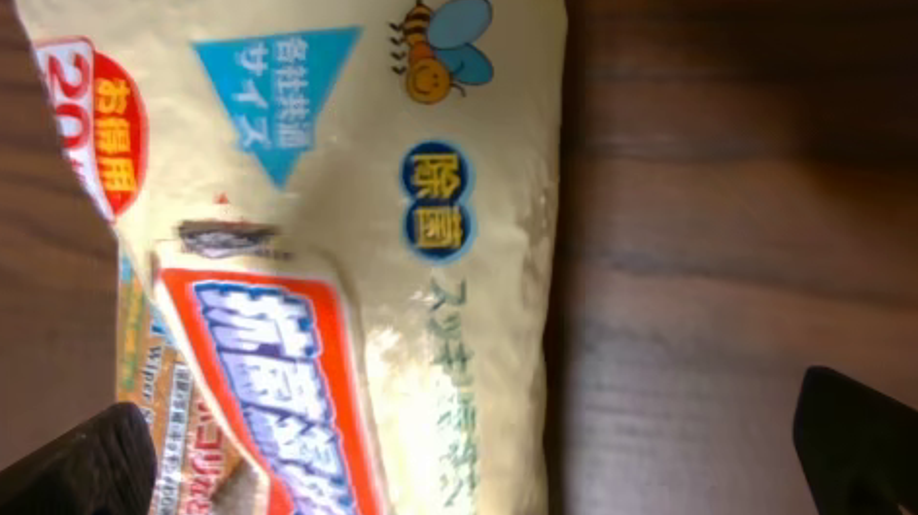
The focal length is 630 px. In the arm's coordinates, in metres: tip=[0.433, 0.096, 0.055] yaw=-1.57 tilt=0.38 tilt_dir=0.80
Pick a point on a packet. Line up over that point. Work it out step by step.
Packet: pixel (298, 49)
Where the gripper would land: (488, 379)
Error right in the picture ≈ -0.031 m
Error up in the picture ≈ 0.059 m
Picture right, in the arm's axes = (cos(yaw), sin(yaw)) = (cos(-1.57), sin(-1.57)) = (0.001, -1.000)
Picture up, in the arm's axes = (-sin(yaw), cos(yaw)) = (1.000, 0.001)
Move = error right · picture right + error up · picture up = -0.031 · (0.001, -1.000) + 0.059 · (1.000, 0.001) = (0.059, 0.031) m
New position = tip + move = (0.433, 0.096) + (0.059, 0.031) = (0.492, 0.127) m
Length of the move = √(0.059² + 0.031²) = 0.067 m
Lined up already (within 0.02 m)? 0.067 ≥ 0.02, so no
